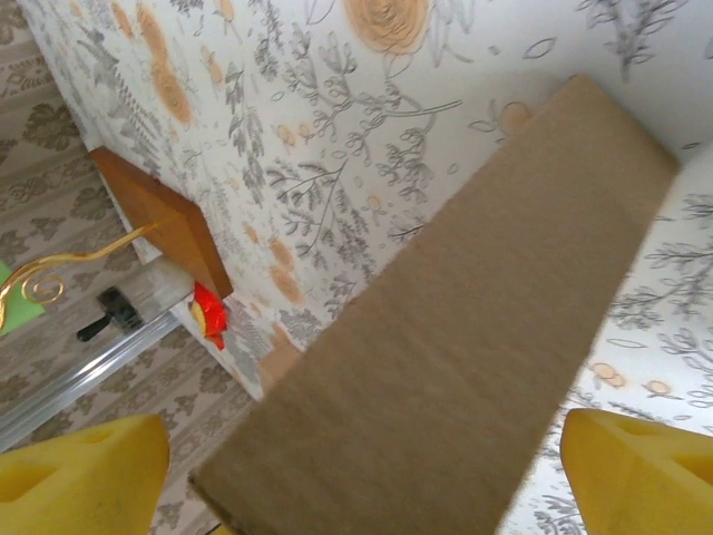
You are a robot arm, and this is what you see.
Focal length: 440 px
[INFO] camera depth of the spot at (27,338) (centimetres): 72.2
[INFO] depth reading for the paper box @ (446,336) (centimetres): 8.0
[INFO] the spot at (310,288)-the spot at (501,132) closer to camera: spot at (501,132)
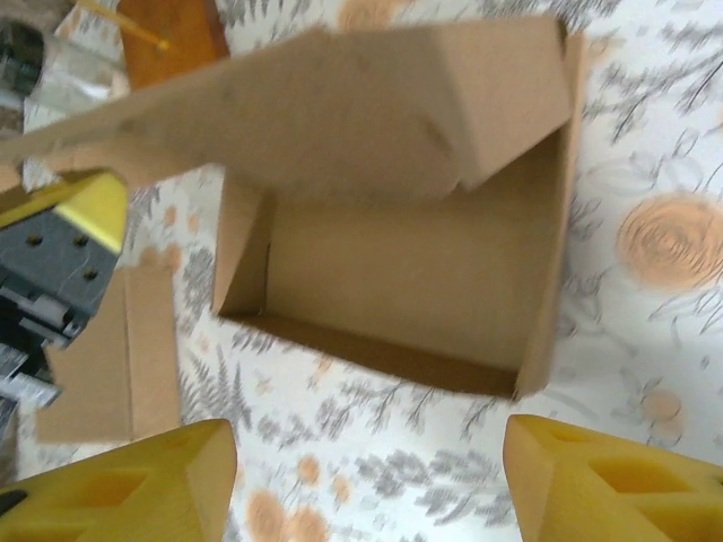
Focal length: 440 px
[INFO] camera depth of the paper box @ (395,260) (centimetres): 24.6
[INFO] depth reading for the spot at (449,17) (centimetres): 24.2
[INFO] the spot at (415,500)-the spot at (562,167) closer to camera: spot at (562,167)
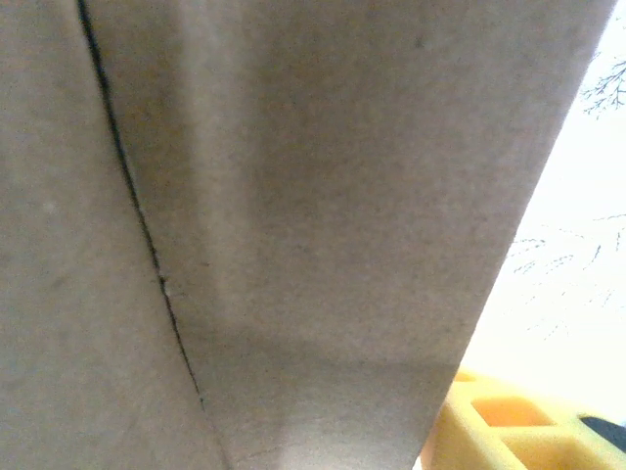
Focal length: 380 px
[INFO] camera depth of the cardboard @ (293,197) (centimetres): 4.2
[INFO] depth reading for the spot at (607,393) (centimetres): 23.6
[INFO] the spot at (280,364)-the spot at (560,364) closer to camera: spot at (280,364)
